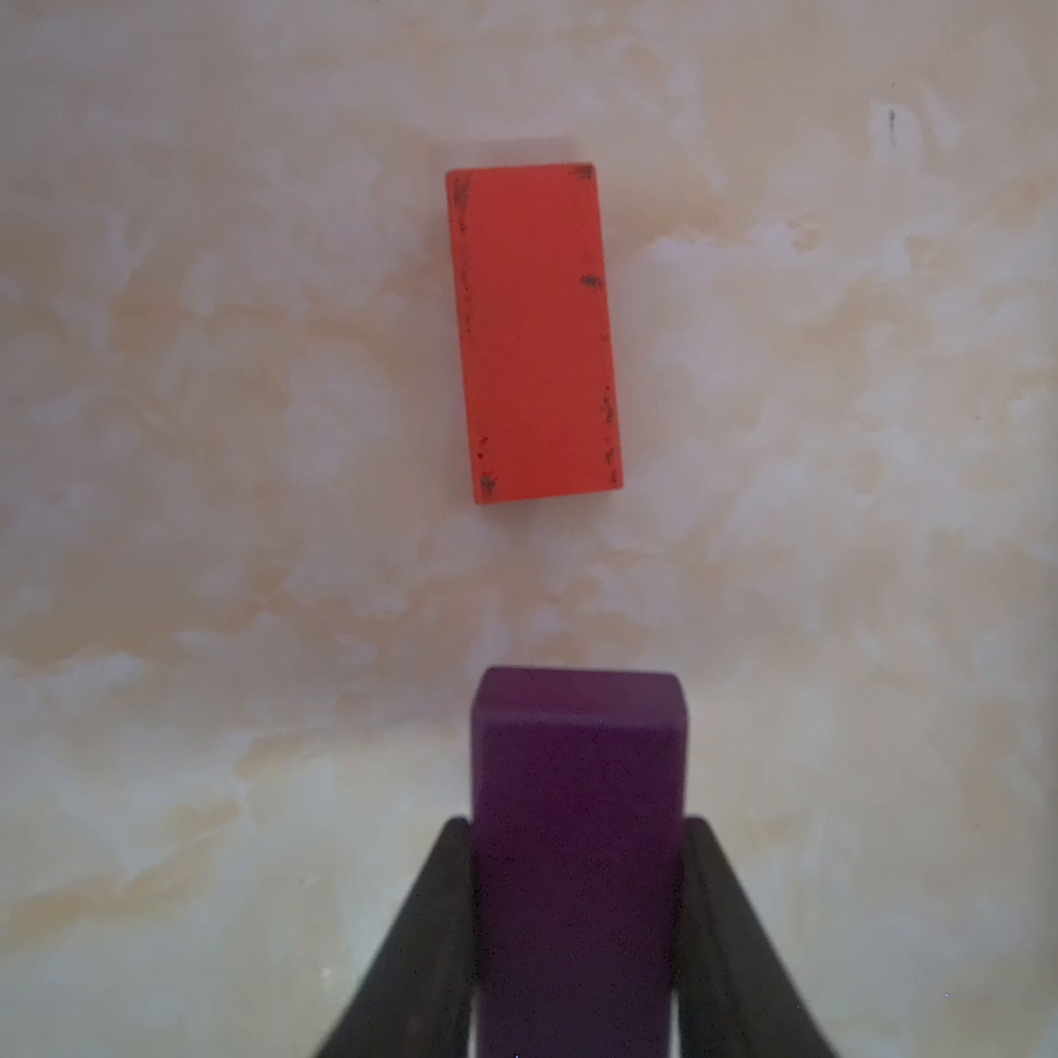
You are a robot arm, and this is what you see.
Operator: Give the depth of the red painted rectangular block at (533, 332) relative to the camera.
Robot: Depth: 12 cm.
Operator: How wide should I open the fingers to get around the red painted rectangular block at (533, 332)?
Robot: The red painted rectangular block at (533, 332): about 3 cm.
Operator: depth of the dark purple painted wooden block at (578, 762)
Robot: Somewhere near 8 cm.
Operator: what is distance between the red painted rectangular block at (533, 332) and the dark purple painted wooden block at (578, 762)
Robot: About 7 cm, straight-line.
